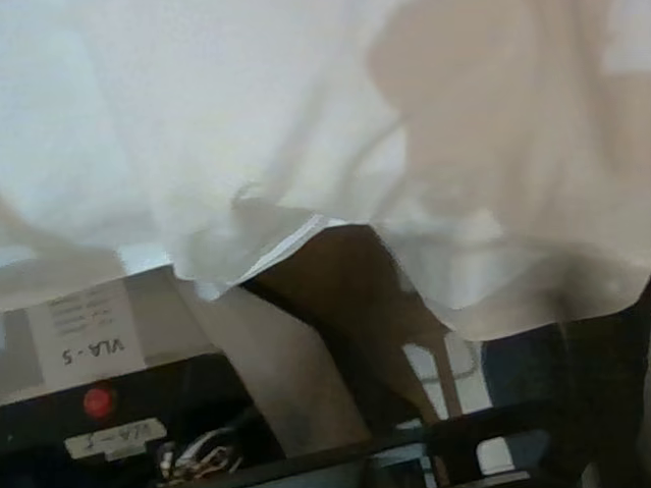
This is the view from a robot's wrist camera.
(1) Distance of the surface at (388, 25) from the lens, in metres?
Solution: 0.304 m
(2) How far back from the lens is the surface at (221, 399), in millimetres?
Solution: 666 mm
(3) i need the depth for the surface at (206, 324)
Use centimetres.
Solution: 66.9 cm
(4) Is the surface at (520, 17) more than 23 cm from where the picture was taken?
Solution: Yes
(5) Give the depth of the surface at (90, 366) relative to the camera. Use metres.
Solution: 0.698 m
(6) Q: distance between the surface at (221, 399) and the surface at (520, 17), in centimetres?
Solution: 49.1 cm
